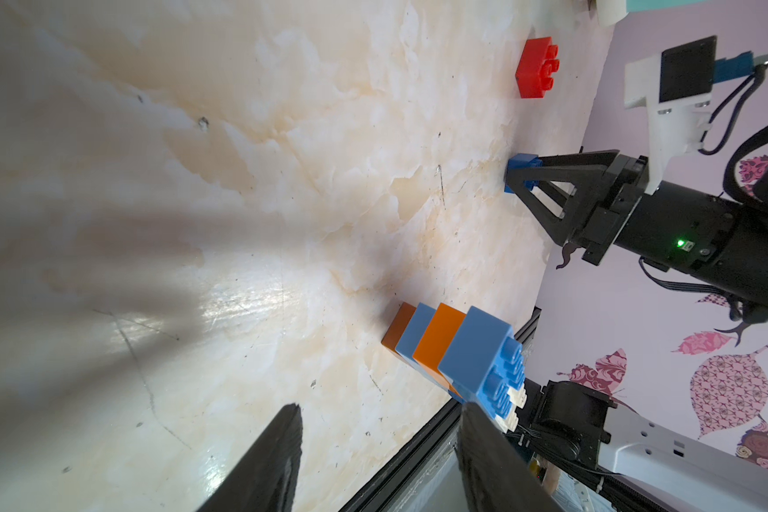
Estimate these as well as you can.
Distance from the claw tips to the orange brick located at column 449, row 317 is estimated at 7.9 centimeters.
